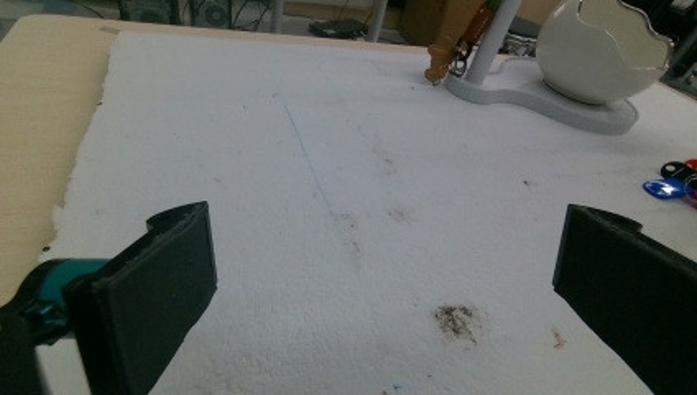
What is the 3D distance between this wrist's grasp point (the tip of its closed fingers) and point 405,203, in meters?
0.13

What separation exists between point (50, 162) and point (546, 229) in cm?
33.2

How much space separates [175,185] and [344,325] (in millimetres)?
126

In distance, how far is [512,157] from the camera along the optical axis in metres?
0.31

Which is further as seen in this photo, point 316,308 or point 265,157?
point 265,157

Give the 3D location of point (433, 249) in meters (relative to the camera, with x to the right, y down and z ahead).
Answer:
(0.050, 0.031, 0.212)

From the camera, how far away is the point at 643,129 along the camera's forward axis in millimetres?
433

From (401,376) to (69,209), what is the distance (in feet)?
0.60

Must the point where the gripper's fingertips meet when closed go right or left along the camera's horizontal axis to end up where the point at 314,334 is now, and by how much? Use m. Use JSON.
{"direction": "left", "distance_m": 0.025}

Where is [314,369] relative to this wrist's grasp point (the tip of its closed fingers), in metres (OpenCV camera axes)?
(-0.024, 0.064, 0.035)

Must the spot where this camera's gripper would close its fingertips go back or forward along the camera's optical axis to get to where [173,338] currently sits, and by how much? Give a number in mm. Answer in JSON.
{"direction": "back", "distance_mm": 45}

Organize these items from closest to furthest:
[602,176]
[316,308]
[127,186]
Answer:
[316,308]
[127,186]
[602,176]

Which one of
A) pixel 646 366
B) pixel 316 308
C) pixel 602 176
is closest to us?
pixel 646 366

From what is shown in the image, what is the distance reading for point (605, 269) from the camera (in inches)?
2.88

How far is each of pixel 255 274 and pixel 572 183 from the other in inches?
10.73

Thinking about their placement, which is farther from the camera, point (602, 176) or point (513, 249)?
point (602, 176)

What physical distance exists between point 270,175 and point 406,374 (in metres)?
0.14

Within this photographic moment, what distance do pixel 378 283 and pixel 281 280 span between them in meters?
0.05

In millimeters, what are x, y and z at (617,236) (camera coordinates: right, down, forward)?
(52, 8, 69)

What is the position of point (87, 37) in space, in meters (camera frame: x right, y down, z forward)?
(-0.260, -0.160, 0.353)

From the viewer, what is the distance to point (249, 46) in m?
0.36

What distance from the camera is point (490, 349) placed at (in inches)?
6.76

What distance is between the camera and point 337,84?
34.5 centimetres

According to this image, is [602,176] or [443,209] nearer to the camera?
[443,209]

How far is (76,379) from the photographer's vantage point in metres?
0.12

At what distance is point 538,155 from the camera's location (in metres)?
0.32

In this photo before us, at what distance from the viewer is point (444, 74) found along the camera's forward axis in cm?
38.9
